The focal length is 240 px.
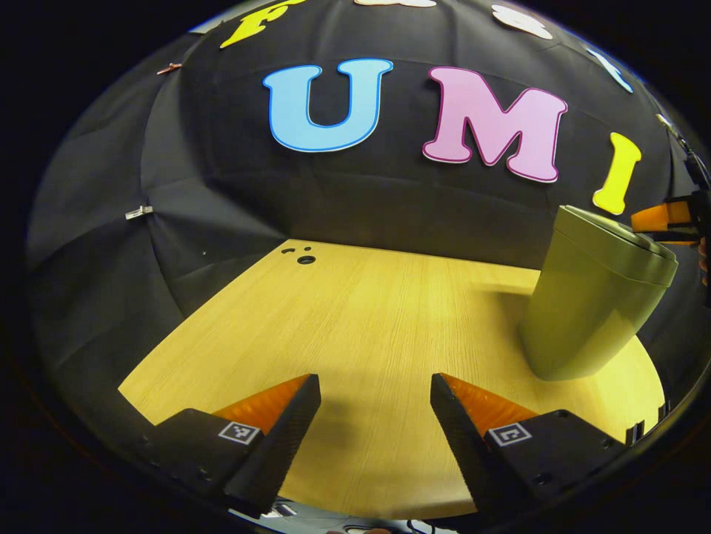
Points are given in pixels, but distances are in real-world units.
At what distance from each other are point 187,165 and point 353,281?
2.201 ft

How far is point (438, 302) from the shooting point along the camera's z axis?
0.504m

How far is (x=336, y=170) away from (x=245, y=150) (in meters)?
0.282

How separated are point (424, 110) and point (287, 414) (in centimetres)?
63.0

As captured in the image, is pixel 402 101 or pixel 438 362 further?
pixel 402 101

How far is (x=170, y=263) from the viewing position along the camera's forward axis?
2.024ft

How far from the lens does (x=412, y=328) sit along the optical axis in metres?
0.430

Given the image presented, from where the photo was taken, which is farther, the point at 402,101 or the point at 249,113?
the point at 249,113

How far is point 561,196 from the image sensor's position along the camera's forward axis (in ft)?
1.394

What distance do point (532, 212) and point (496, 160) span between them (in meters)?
0.191

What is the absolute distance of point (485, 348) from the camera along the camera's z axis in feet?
1.206

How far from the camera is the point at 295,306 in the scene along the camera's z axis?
48.8cm

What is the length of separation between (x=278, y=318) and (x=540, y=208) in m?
0.710

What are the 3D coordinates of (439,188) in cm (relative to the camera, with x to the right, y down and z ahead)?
(20.8, -22.8, 54.1)

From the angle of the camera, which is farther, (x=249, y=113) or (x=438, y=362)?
(x=249, y=113)

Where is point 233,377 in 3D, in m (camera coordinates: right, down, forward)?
(-0.197, 0.195, 0.302)

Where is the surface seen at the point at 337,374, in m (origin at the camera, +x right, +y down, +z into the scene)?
(-0.031, 0.186, 0.331)

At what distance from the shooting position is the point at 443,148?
469 millimetres

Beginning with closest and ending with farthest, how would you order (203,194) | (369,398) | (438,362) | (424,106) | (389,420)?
(389,420), (369,398), (438,362), (424,106), (203,194)

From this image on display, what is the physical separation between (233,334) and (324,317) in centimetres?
18.5

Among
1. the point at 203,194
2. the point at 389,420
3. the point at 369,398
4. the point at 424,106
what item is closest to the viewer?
the point at 389,420

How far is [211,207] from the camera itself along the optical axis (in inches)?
25.39

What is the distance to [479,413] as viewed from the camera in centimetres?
8.7
